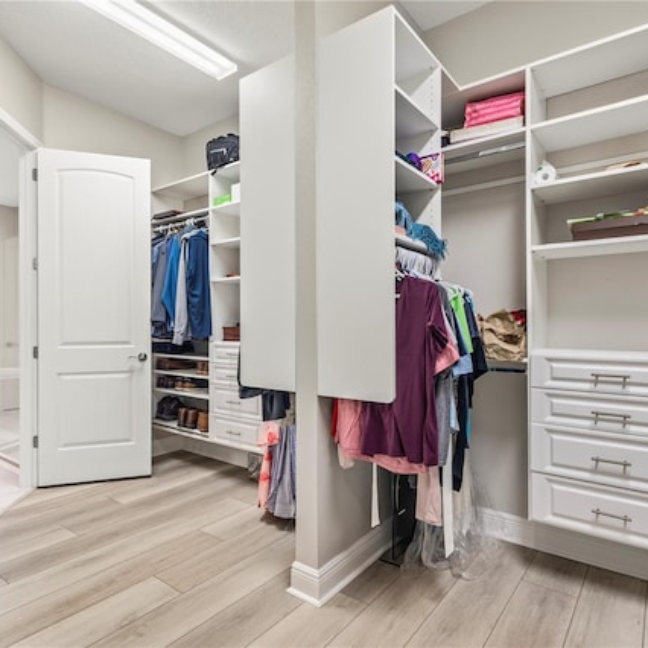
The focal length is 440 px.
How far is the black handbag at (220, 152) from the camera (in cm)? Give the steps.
Edge pixels: (238, 135), (208, 170)
Actual size ≈ 33.7 cm
Apparent size = √((238 − 208)² + (170 − 135)²) = 46 px
Distance = focal length × actual size / apparent size = 440 × 33.7 / 46 = 322.3 cm
